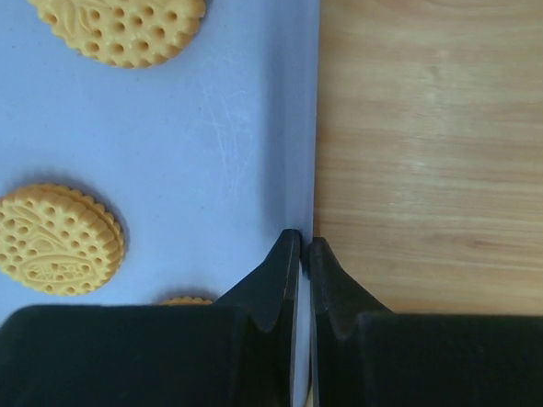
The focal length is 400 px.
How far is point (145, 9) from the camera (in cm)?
11.0
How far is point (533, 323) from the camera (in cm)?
3.3
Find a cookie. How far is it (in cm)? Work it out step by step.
Location: (124, 12)
Edges: (40, 16), (201, 16)
Size in the image = 201 - 40 = 161 px
Physical size: about 4.7 cm
Distance = focal length * physical size / size in the image = 400 * 4.7 / 161 = 11.7 cm
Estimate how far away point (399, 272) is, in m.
0.162
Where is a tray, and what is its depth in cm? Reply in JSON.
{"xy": [178, 138], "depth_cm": 13.5}
